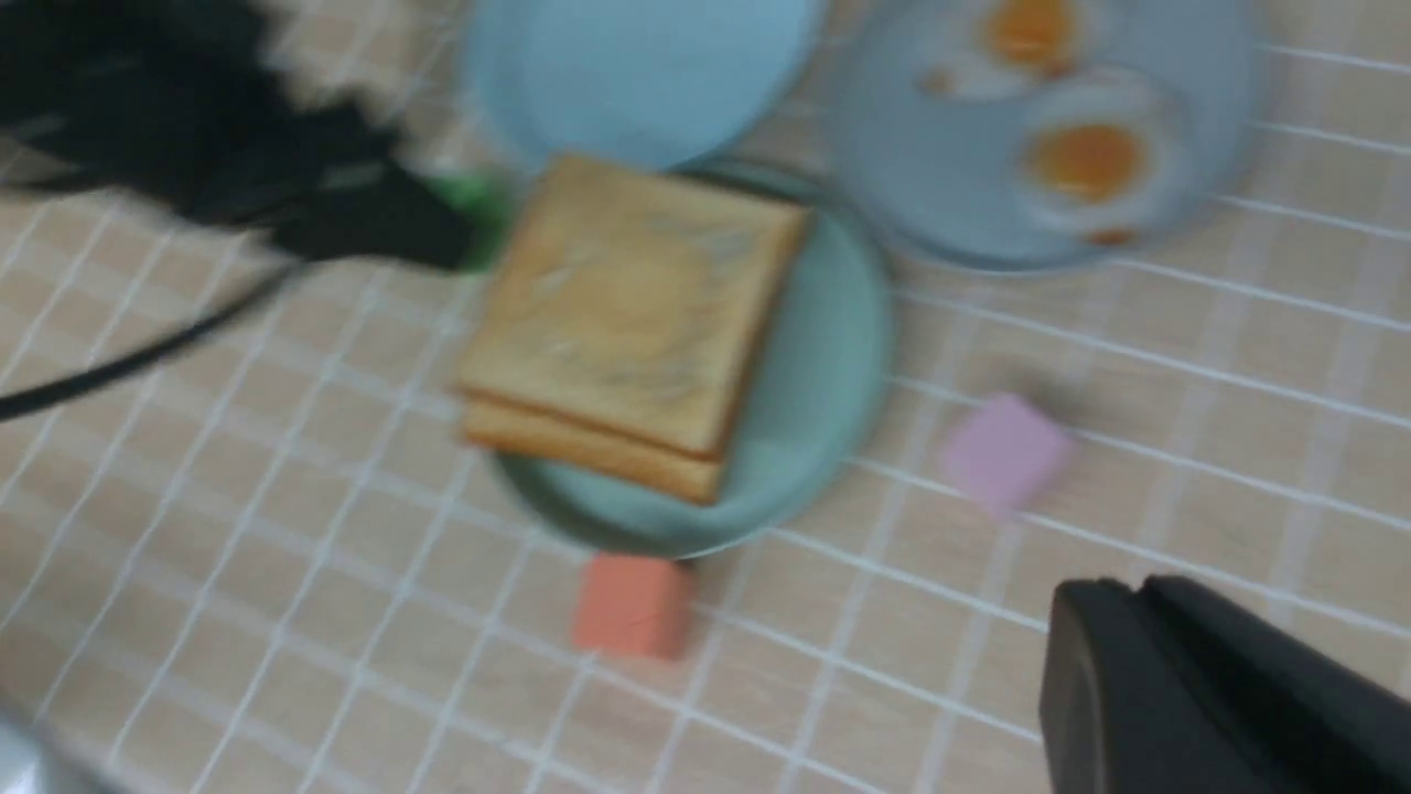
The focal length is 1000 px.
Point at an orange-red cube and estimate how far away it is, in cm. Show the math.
Position in the image: (639, 588)
Edge pixels: (579, 599), (689, 615)
Span in the image = sqrt((689 - 579)**2 + (615 - 599)**2) = 111 px
Physical span ~ 4.6 cm
Depth = focal length * physical span / span in the image = 1000 * 4.6 / 111 = 41.4 cm
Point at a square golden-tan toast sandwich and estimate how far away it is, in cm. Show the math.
Position in the image: (648, 257)
Edge pixels: (577, 465), (675, 176)
Span in the image = sqrt((675 - 577)**2 + (465 - 176)**2) = 305 px
Physical span ~ 13.3 cm
Depth = focal length * physical span / span in the image = 1000 * 13.3 / 305 = 43.6 cm
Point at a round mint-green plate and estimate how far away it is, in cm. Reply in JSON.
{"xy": [825, 362], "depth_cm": 44.0}
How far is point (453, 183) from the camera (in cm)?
48.5
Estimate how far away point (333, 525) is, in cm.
47.3
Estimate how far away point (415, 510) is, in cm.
46.5
